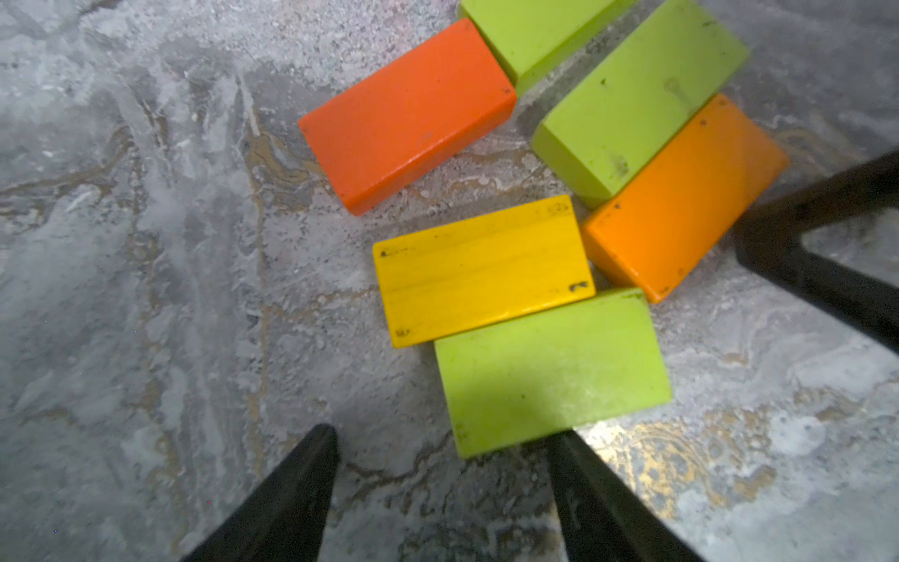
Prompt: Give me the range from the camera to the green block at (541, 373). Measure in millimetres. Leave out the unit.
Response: 82

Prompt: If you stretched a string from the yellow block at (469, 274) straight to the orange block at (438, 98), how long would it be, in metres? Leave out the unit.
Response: 0.048

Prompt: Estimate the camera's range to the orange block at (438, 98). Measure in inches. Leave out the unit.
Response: 3.6

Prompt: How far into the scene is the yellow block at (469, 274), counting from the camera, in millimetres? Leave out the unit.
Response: 86

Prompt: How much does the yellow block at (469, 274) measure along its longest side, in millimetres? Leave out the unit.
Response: 56

